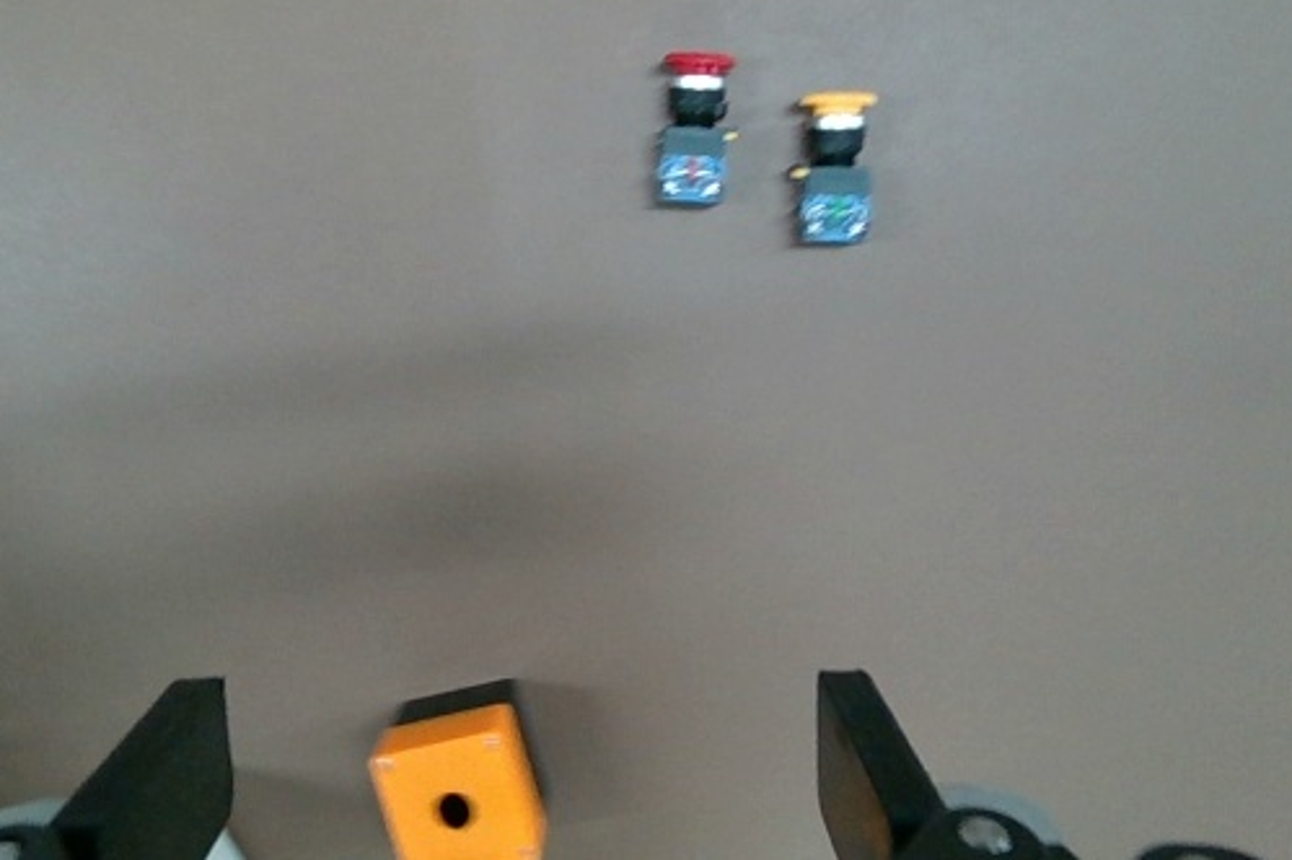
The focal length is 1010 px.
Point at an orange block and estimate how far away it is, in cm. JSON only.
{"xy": [454, 775], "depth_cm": 52.8}
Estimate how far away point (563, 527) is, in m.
0.574
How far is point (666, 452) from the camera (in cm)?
56.4
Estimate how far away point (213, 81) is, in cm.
55.7
